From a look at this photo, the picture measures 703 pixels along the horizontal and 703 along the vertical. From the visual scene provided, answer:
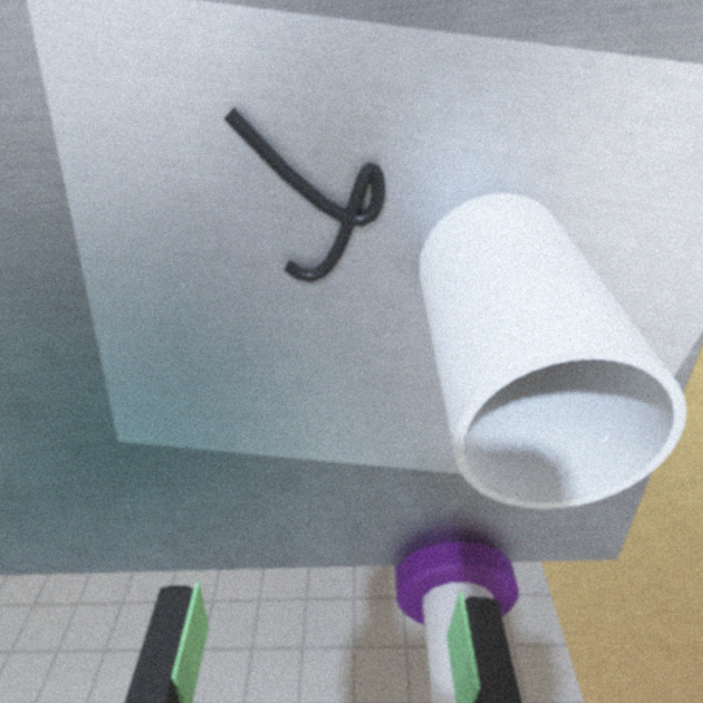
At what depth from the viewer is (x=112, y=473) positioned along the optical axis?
34.5cm

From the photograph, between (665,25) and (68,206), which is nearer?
(665,25)

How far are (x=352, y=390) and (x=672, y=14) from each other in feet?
0.682

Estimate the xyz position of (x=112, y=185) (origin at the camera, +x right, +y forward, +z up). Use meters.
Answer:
(-0.104, 0.234, 0.072)

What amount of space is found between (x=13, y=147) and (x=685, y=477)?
6.415 feet

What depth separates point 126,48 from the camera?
204mm

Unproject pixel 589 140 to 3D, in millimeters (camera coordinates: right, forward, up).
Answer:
(95, 224, 85)

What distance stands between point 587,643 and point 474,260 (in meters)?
2.701

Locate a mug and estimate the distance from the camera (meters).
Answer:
[527, 321], 0.160 meters

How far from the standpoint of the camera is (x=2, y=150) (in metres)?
0.226

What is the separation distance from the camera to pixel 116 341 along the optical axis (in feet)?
0.928

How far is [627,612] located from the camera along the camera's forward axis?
7.169 ft

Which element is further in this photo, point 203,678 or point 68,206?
point 203,678

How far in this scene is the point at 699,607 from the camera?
2.156m

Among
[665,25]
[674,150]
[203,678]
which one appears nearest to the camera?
[665,25]

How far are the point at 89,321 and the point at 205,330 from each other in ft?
0.198

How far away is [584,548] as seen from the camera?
1.273ft

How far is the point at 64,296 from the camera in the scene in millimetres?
267
